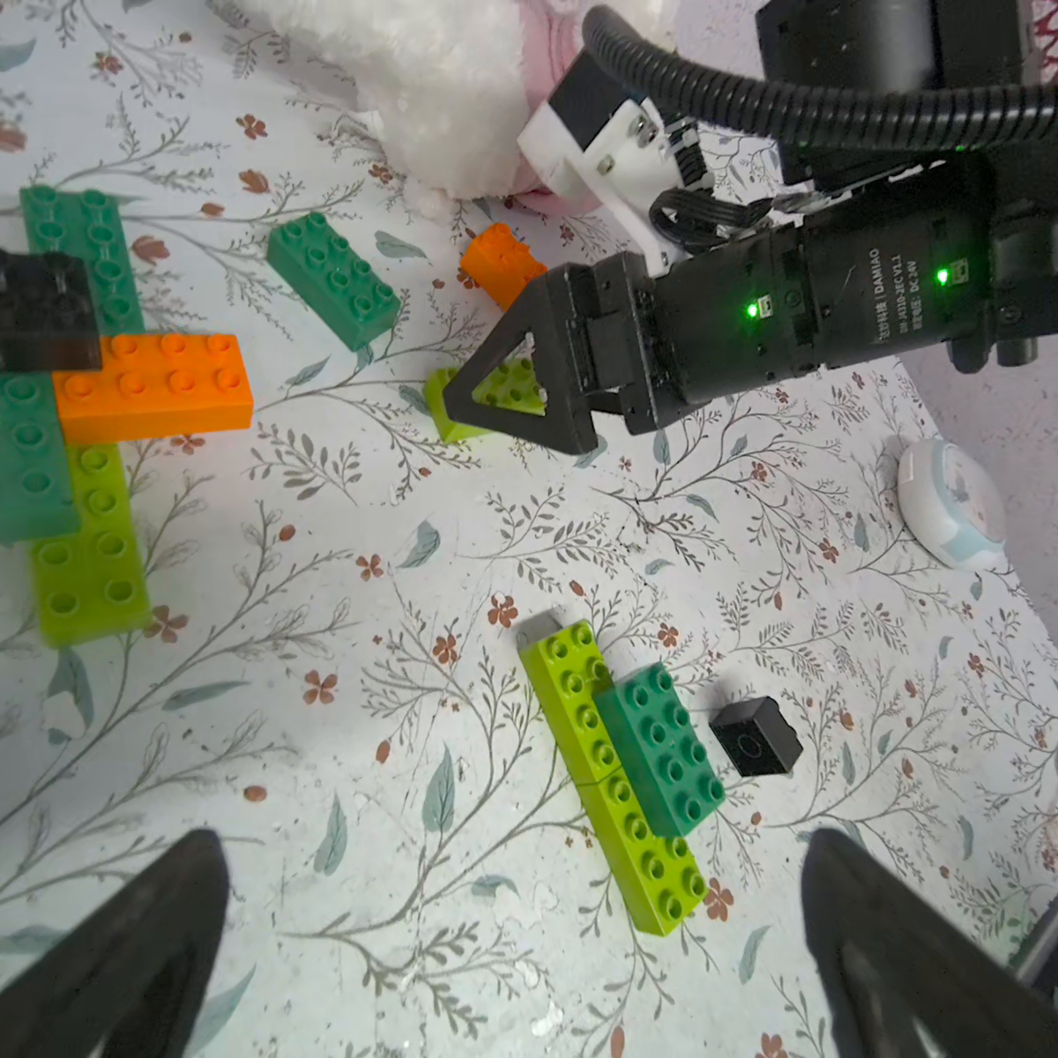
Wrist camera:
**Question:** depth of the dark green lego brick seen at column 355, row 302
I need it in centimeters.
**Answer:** ~29.5cm

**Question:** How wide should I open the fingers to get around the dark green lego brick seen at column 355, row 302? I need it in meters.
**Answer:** ~0.036m

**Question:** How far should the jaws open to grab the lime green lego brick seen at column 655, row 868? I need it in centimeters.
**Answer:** ~3.2cm

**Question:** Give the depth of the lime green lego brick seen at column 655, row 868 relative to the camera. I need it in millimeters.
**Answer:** ~261mm

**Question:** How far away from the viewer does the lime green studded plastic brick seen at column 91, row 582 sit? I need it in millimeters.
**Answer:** ~208mm

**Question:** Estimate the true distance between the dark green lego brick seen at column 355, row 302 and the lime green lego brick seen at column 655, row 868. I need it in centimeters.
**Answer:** ~28.6cm

